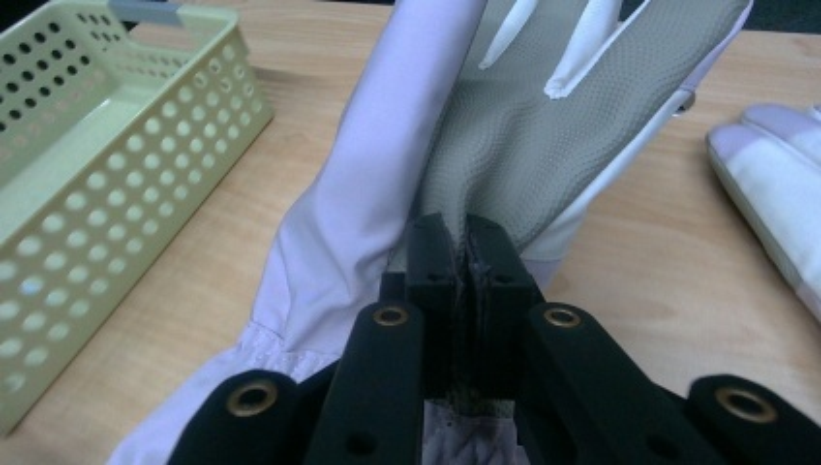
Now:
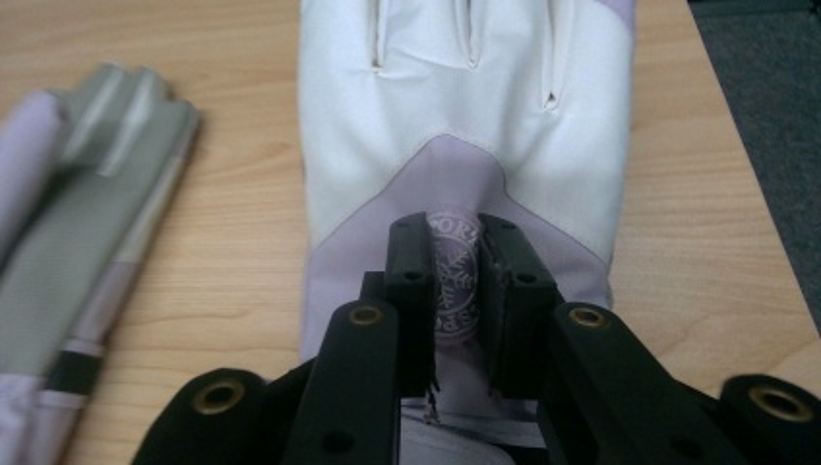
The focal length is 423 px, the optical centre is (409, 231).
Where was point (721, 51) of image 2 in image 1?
out of view
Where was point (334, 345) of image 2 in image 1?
on the gripper
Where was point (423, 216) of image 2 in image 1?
moved
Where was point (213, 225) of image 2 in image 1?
hidden
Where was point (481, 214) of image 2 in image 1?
moved
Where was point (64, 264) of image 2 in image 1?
hidden
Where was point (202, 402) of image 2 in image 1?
on the gripper
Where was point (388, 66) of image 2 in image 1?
out of view
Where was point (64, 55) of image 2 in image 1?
hidden
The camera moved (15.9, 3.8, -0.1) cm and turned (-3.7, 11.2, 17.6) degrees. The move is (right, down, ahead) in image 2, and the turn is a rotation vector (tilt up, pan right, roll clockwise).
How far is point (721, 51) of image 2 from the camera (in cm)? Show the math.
In image 1: out of view, so can't triangulate
Estimated depth: about 97.1 cm
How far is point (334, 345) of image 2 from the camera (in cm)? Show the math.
In image 1: it moves with the camera, so can't triangulate
Estimated depth: about 6.3 cm
